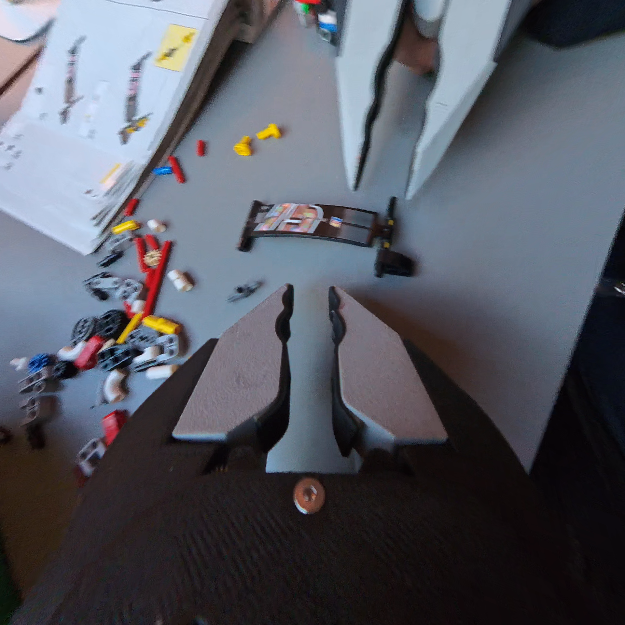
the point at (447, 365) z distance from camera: 14.6 centimeters
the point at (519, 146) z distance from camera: 17.7 centimeters
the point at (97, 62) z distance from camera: 24.7 centimeters
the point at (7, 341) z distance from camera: 19.9 centimeters
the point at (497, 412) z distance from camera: 13.6 centimeters
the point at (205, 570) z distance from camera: 4.1 centimeters
